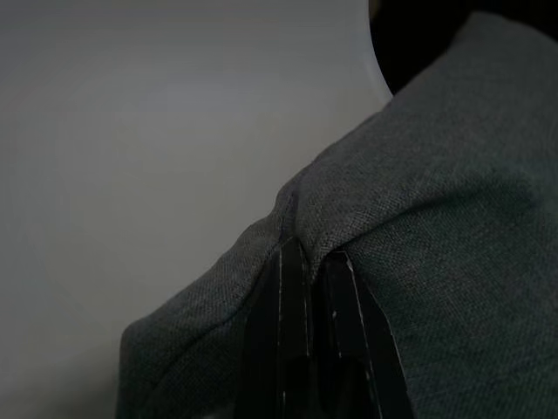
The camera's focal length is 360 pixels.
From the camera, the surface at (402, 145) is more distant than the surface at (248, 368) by 5.2 centimeters.
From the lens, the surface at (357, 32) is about 33.6 centimeters away.
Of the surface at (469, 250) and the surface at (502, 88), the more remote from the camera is the surface at (502, 88).
